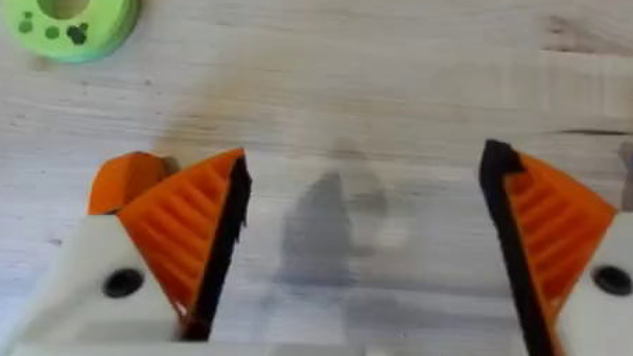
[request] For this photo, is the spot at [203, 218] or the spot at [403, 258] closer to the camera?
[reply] the spot at [203, 218]
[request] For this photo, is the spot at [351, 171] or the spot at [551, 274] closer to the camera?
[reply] the spot at [551, 274]
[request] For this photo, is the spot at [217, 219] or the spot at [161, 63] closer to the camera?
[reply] the spot at [217, 219]
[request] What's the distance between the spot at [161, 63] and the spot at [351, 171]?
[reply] approx. 159 mm
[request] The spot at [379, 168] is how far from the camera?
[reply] approx. 361 mm
